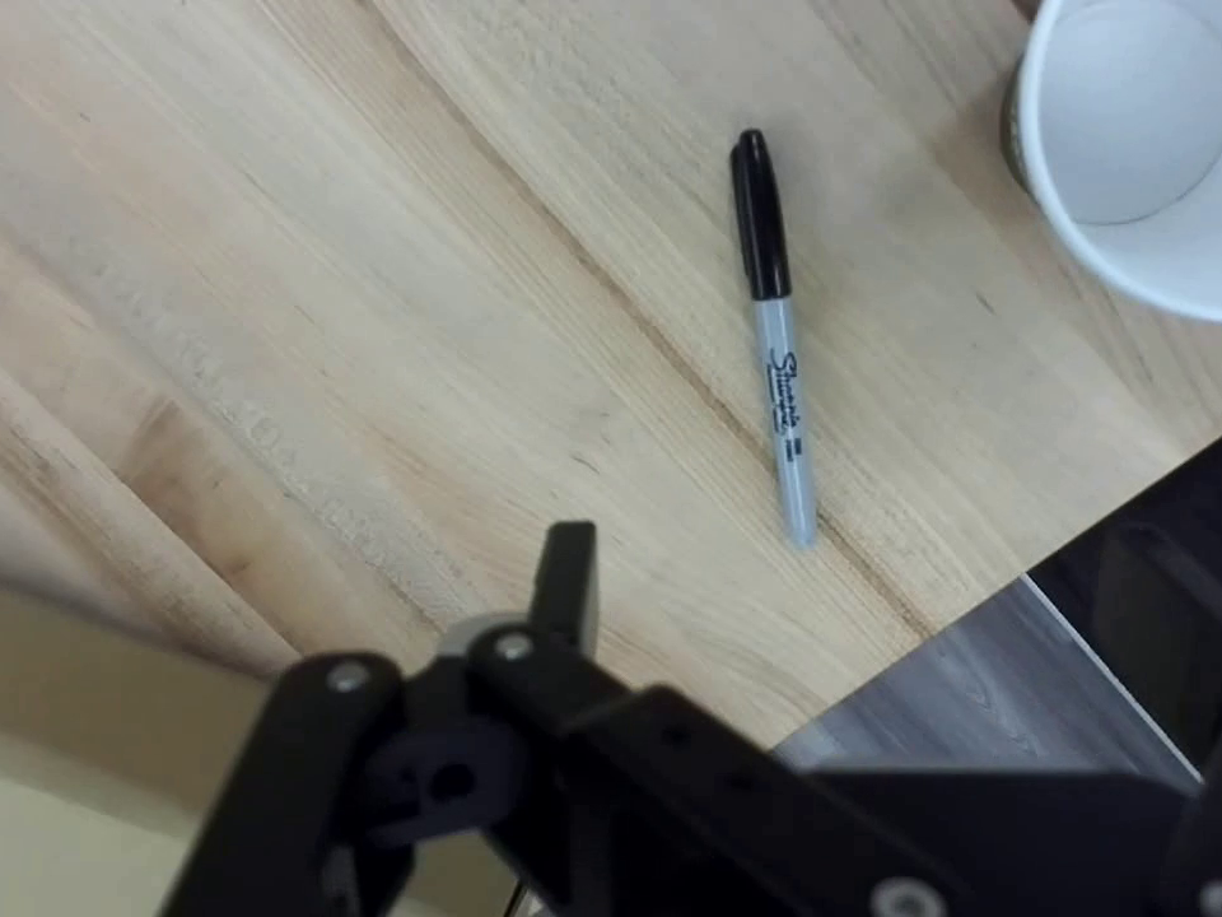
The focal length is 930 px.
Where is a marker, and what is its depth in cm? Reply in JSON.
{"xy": [752, 167], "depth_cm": 28.4}
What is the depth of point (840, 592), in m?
0.332
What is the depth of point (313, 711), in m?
0.101
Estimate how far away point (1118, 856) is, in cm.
8.5
